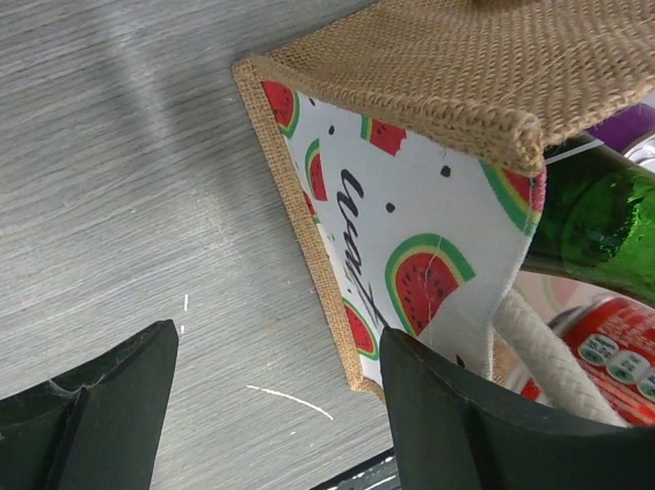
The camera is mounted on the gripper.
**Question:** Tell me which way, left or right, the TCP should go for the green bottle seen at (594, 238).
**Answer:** right

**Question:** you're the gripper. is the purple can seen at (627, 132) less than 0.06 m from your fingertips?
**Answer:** no

